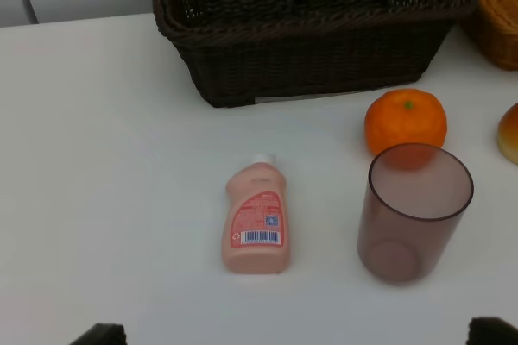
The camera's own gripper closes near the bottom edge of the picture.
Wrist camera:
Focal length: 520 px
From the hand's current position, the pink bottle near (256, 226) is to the left.
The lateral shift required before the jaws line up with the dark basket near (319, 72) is 1.5 in right.
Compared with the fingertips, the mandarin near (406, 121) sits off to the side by 4.2 in right.
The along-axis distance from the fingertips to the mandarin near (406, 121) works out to 13.7 in.
